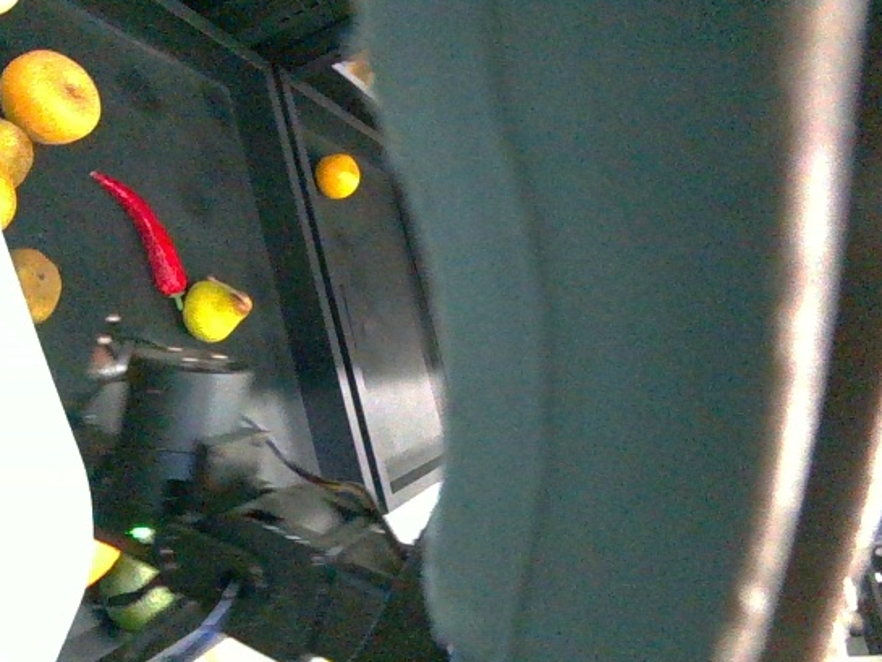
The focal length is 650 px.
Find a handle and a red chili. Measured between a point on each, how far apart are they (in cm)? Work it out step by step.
Handle: pixel (615, 353), depth ≈ 6.1 cm
Red chili: pixel (148, 232), depth ≈ 70.1 cm
Gap in the image plane ≈ 34.5 cm
Depth gap = 70.1 - 6.1 = 64.0 cm
Total distance = sqrt(gap in the image plane^2 + depth gap^2) = sqrt(34.5^2 + 64.0^2) = 72.7 cm
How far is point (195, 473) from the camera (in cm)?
28.5
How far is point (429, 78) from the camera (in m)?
0.07
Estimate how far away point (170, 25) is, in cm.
79.2
